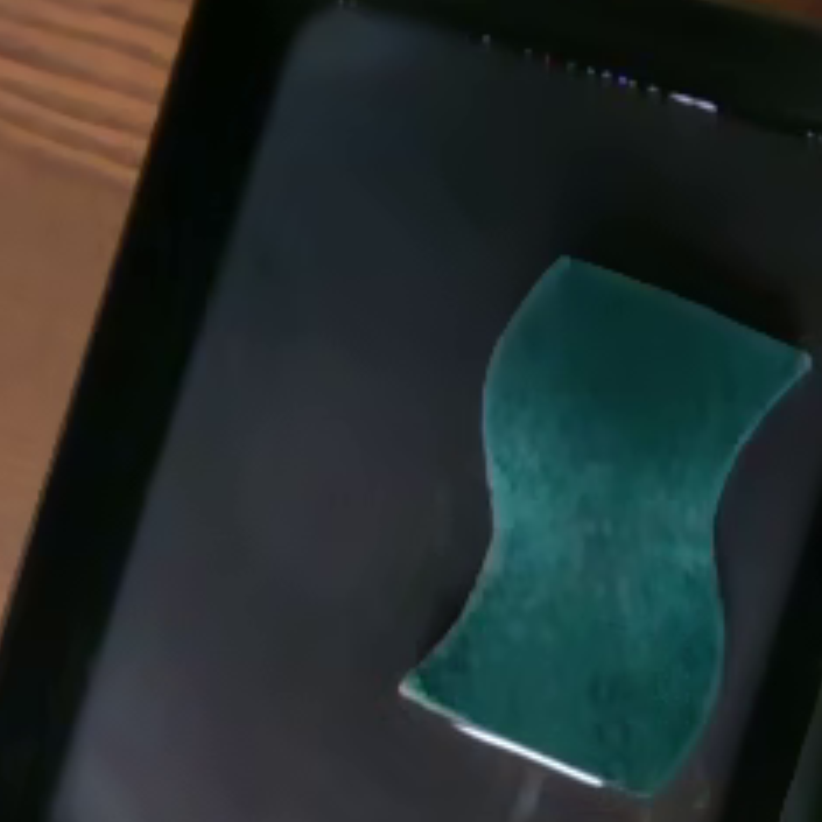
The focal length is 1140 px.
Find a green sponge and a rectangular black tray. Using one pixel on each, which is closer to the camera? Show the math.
Green sponge: pixel (606, 522), depth: about 27.0 cm
Rectangular black tray: pixel (299, 358), depth: about 30.2 cm
Compare the depths: 27.0 < 30.2
Answer: green sponge
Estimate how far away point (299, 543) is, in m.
0.30
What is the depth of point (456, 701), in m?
0.27
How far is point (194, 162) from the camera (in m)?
0.28
